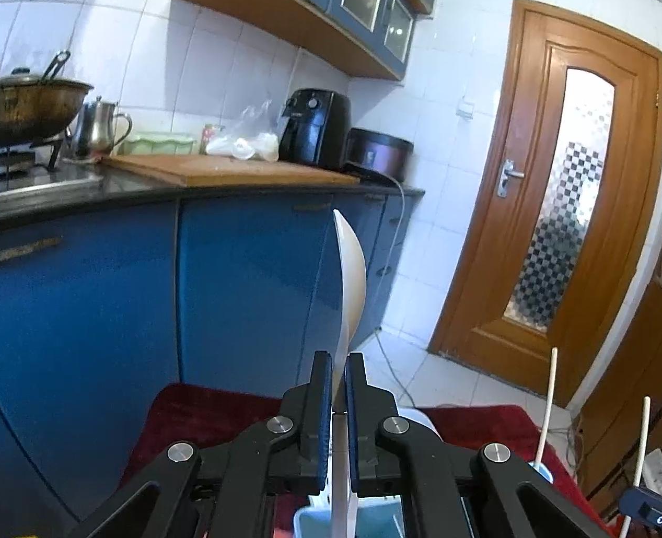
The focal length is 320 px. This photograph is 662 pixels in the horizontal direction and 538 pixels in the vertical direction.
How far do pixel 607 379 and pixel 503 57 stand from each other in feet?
5.215

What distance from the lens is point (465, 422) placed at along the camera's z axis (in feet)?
1.341

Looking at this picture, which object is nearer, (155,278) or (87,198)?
(87,198)

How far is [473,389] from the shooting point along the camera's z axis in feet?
4.494

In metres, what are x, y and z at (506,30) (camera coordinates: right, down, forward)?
(0.835, -1.168, 1.069)

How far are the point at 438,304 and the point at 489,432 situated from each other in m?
1.222

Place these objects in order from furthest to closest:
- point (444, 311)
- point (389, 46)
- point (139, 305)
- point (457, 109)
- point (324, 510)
point (444, 311), point (457, 109), point (389, 46), point (139, 305), point (324, 510)

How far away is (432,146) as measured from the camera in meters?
1.419

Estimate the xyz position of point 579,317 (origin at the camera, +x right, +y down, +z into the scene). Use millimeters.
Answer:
(1180, 225, 1188)

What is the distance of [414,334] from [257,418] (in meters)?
1.422

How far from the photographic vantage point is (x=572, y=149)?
107.3 centimetres

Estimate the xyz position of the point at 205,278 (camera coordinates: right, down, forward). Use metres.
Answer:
(-0.235, 0.017, 0.573)

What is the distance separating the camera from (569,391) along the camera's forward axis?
4.073ft

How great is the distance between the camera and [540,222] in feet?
4.053

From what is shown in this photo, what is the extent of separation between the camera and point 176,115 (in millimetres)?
856

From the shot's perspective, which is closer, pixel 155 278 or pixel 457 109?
pixel 155 278

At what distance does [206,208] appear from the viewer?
51.9cm

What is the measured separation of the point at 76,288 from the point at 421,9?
69.38 inches

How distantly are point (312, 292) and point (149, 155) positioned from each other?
0.600 metres

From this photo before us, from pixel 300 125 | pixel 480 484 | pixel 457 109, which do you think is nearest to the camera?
pixel 480 484

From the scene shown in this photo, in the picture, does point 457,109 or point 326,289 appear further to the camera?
point 457,109

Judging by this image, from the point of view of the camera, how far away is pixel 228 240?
592 millimetres

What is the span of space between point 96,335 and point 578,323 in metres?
1.744
